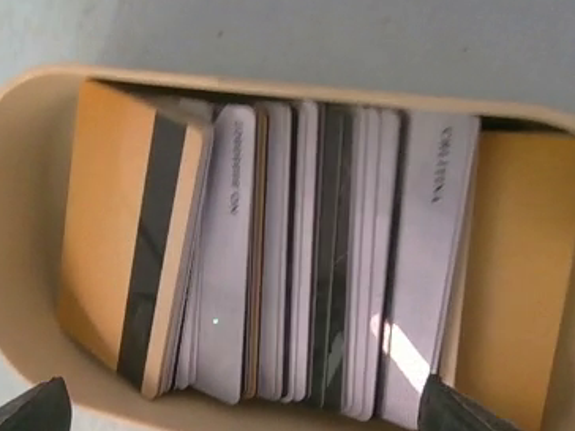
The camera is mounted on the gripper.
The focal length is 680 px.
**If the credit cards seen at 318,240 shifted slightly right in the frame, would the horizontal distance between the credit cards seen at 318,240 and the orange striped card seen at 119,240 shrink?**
No

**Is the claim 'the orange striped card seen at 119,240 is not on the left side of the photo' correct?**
No

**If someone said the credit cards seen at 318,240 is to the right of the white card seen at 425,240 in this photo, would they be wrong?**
Yes

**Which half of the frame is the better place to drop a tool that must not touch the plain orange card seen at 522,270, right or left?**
Left

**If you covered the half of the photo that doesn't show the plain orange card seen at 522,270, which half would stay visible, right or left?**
Right

